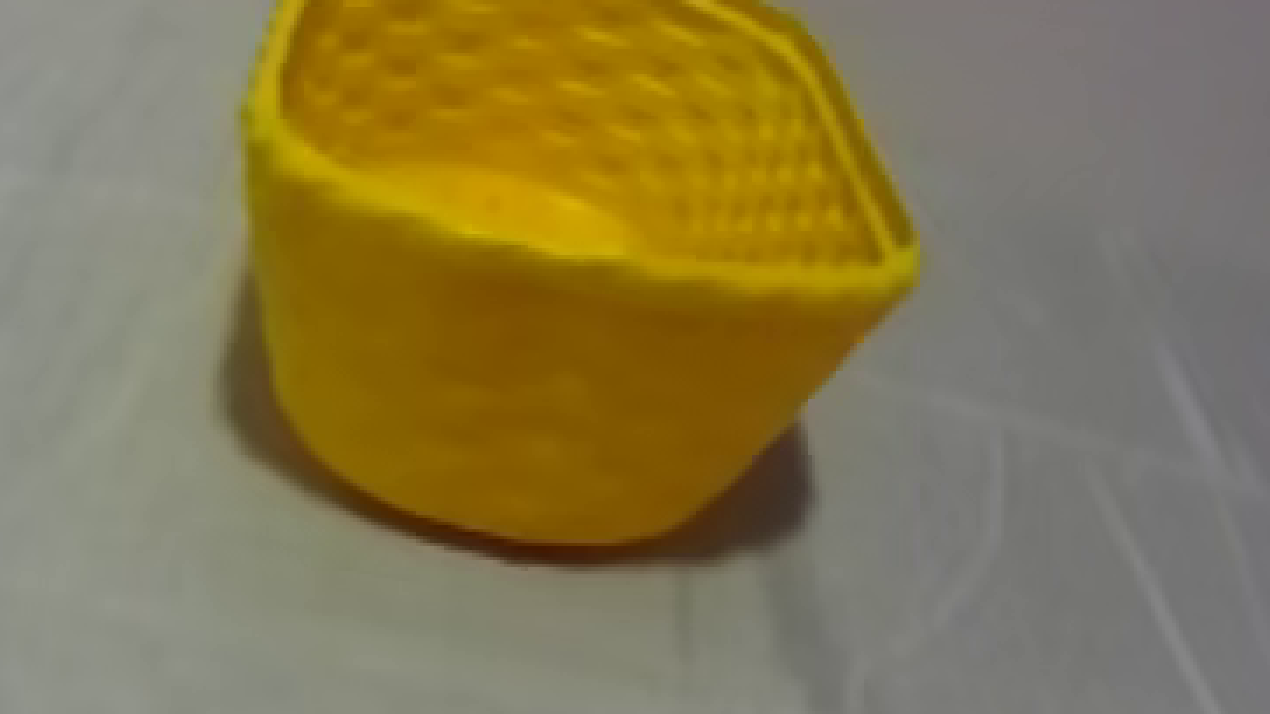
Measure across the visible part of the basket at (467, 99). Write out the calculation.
Real size ~ 15.6 cm
Edges: (248, 139), (855, 342)
Size in the image = sqrt((855 - 248)**2 + (342 - 139)**2) = 640 px
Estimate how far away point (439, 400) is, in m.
0.333
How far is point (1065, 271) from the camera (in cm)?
59.6
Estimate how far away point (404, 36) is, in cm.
45.6
